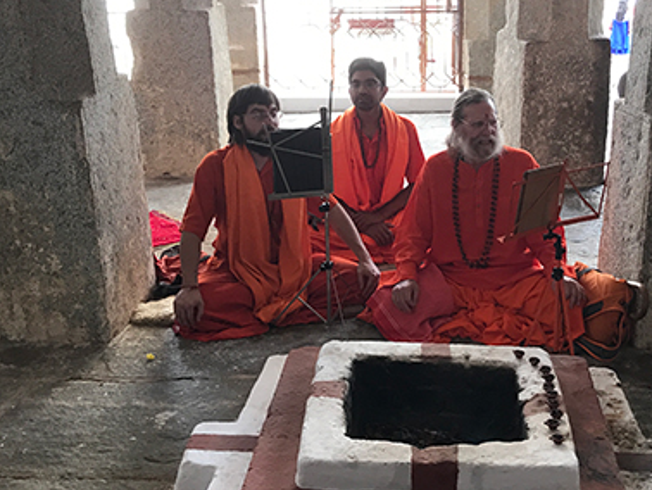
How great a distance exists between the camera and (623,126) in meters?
3.70

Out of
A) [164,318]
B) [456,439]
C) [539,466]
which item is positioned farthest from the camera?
[164,318]

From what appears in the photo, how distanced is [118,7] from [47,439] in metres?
13.2

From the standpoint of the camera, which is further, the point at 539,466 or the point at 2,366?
the point at 2,366

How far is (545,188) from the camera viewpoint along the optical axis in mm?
3260

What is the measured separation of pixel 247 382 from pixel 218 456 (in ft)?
2.59

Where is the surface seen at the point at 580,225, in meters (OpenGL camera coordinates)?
(1.73, 0.14, -5.53)

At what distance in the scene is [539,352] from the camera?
2826mm

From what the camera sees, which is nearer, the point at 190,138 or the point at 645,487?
the point at 645,487

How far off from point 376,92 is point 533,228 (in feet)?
5.53

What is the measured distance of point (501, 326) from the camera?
365 cm

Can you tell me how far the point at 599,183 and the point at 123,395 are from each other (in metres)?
4.55

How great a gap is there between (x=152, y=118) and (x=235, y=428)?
4.69 m

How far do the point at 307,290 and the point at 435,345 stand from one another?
4.36 ft

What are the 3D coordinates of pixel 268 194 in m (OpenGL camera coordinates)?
(-0.27, 0.24, -3.98)

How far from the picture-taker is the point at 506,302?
371 centimetres

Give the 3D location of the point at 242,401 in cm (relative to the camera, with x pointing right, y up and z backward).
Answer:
(-33, -62, -331)

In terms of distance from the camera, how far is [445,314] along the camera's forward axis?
3.77m

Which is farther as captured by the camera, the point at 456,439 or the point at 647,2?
the point at 647,2

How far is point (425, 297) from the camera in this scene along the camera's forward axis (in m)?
3.75

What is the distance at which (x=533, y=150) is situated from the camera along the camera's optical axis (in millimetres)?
6454

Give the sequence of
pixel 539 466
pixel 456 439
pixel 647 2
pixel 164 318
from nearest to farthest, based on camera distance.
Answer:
pixel 539 466 < pixel 456 439 < pixel 647 2 < pixel 164 318

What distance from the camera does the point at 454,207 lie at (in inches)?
148
